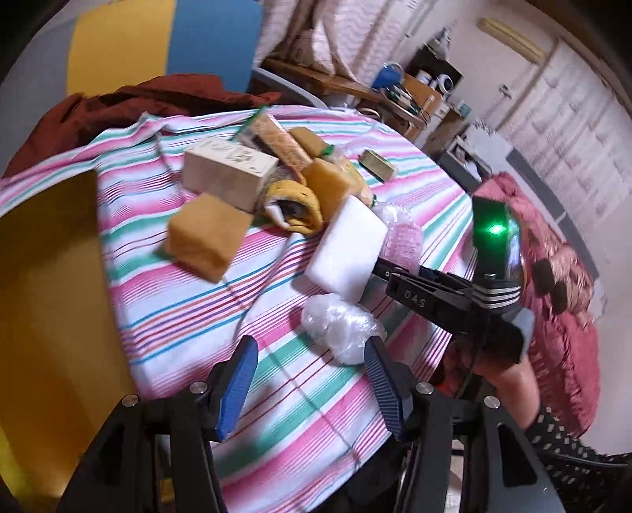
Of pixel column 309, row 220 and pixel column 269, row 313, the one farther from the camera is pixel column 309, row 220.
The Euclidean distance from pixel column 409, row 196 to pixel column 241, row 366 measures 435 mm.
Between pixel column 409, row 196 and pixel column 297, row 292, the lens is nearest to pixel column 297, row 292.
Taking pixel column 279, row 178 as the reference, pixel column 303, row 86 is farther away by 594 mm.
From the lens, pixel column 241, row 366 is about 92 mm away.
In the real scene, pixel column 269, row 313 and pixel column 309, row 220 are separated by 107 mm, point to point.
